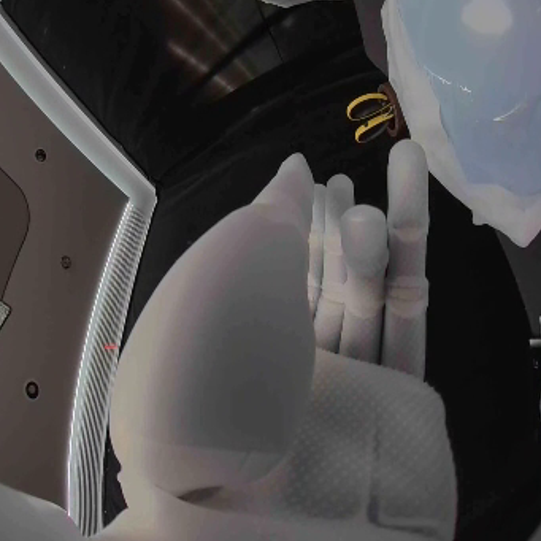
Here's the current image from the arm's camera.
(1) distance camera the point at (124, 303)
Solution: 1235 mm
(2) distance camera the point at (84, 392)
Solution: 921 mm
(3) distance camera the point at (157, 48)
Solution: 797 mm
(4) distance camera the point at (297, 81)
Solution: 1025 mm
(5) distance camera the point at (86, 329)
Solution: 990 mm
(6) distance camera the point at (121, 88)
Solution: 922 mm
